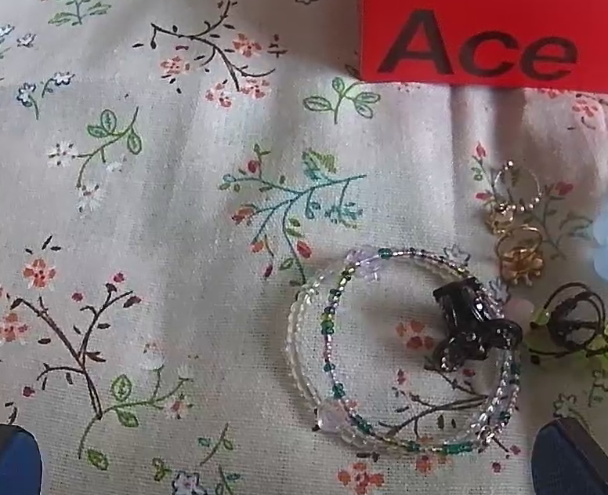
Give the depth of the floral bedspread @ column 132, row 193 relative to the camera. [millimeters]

185 mm

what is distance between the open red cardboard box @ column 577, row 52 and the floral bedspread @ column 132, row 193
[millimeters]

164 mm

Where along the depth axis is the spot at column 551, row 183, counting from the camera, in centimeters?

18 cm

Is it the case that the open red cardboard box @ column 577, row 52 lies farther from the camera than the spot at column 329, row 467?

Yes

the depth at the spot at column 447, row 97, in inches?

8 in

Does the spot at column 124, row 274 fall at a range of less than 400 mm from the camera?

Yes

